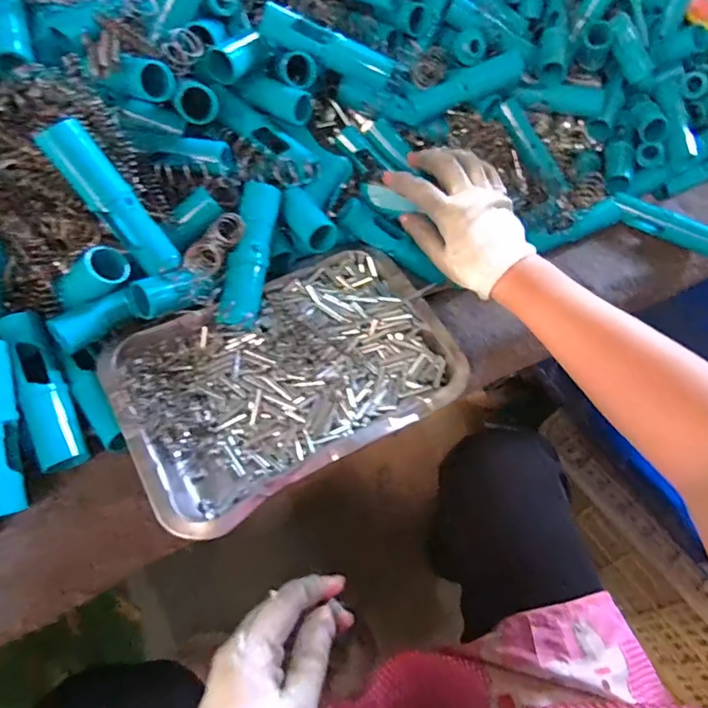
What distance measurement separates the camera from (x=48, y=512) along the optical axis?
1.296 ft

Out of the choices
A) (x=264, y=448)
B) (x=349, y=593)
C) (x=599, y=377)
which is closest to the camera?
(x=599, y=377)

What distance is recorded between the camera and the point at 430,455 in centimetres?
109.3

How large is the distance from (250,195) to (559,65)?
14.55 inches

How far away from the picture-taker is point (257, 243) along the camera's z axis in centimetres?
43.1

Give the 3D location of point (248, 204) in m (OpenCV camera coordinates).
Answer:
(-0.082, -0.124, 0.428)

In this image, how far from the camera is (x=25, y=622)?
386 mm

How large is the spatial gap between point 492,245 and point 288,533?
83.1 centimetres

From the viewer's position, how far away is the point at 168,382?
431 mm

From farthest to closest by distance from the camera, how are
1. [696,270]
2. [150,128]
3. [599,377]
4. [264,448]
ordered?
[696,270] > [150,128] > [264,448] > [599,377]

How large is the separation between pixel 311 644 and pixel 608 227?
19.08 inches

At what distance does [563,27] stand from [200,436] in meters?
0.569

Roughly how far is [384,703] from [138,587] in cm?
52.3

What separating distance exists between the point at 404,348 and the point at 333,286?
8.6cm

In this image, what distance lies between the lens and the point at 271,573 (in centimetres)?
103.1

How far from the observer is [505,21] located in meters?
0.550

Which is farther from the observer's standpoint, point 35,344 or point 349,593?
point 349,593

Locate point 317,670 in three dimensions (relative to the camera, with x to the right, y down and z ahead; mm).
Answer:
(-19, 194, 330)

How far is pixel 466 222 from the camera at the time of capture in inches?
15.80

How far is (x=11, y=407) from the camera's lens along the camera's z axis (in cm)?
39.5

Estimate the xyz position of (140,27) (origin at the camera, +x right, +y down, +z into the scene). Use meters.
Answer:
(-0.180, -0.285, 0.456)

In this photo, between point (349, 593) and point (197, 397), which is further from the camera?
point (349, 593)
